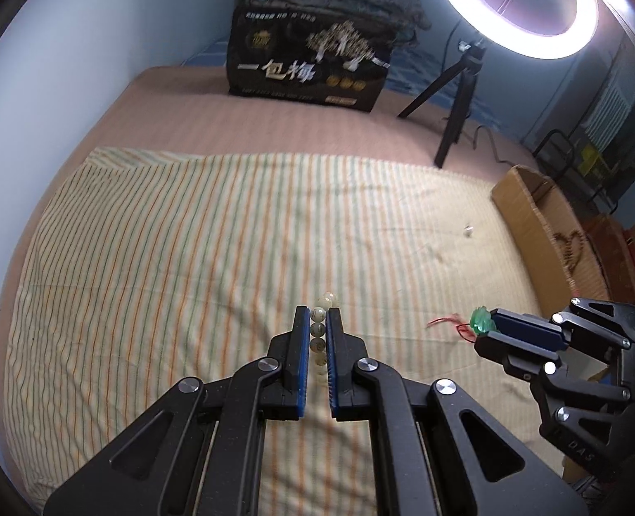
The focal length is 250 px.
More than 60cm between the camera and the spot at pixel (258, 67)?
No.
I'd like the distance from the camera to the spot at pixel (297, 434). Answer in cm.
14.1cm.
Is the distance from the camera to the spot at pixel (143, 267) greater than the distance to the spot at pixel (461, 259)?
No.
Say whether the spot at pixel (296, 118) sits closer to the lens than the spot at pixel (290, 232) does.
No.
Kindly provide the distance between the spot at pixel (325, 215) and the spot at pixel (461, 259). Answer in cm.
15.0cm.
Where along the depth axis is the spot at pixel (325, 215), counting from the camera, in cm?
23.2cm.
